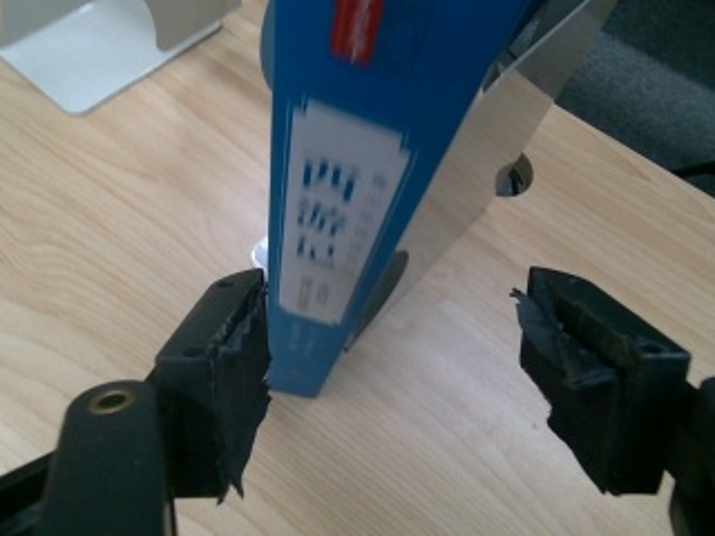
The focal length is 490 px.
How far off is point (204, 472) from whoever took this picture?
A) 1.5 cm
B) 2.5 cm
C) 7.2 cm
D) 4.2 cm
C
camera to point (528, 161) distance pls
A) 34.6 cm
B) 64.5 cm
A
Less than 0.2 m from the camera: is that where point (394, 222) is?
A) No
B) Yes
B
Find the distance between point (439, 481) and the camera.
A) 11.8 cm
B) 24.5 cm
B
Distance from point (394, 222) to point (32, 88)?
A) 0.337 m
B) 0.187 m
A
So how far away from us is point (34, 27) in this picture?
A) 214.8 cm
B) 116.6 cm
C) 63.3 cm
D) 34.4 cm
D
